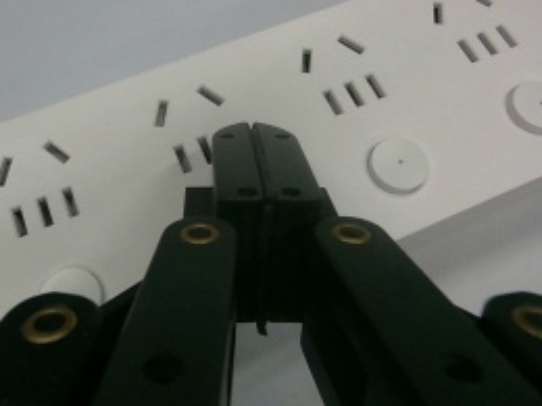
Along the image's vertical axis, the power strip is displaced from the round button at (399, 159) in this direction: up.
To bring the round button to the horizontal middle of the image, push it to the left.
